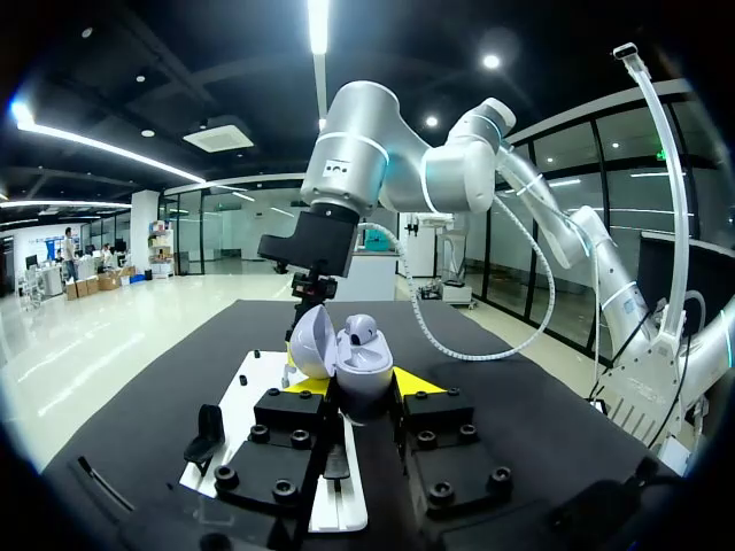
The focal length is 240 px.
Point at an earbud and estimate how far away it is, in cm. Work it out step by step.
Location: (361, 326)
Opposite edges: (346, 330), (376, 330)
Size in pixels = 376 − 346 = 30 px
True size ≈ 1.5 cm
Distance from the camera = focal length × true size / size in pixels = 240 × 1.5 / 30 = 12.0 cm
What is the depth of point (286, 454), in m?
0.06
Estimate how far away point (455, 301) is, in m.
2.97
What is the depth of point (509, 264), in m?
2.89
